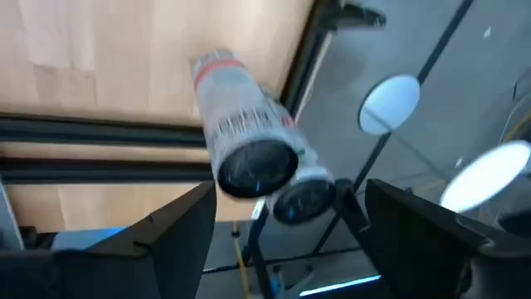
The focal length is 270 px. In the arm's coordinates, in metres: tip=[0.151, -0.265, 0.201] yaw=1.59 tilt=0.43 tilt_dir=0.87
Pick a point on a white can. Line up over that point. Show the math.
White can: at (250, 144)
Spot straight below the gripper: (205, 47)
Offset right in the image: about 0.002 m
Offset up in the image: about -0.017 m
Image right, in the arm's axes = (cos(yaw), sin(yaw)) = (cos(1.59), sin(1.59)) = (-0.019, 1.000)
Image up, in the arm's axes = (-sin(yaw), cos(yaw)) = (-1.000, -0.019)
Move = offset right * image right + offset up * image up = 0.002 * (-0.019, 1.000) + (-0.017) * (-1.000, -0.019) = (0.017, 0.002) m
New position = tip + move = (0.151, -0.265) + (0.017, 0.002) = (0.168, -0.263) m
Length of the move = sqrt(0.017^2 + 0.002^2) = 0.017 m
Lined up already (within 0.02 m)? 0.017 < 0.02, so yes
